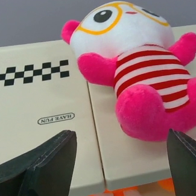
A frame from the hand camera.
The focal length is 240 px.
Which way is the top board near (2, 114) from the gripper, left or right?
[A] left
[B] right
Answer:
A
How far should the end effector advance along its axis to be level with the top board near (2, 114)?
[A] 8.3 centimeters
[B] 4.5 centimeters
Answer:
A
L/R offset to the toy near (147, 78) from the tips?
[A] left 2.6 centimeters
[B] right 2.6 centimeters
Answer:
B
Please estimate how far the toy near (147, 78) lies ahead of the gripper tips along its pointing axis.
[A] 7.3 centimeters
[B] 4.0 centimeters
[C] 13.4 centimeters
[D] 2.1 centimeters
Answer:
A
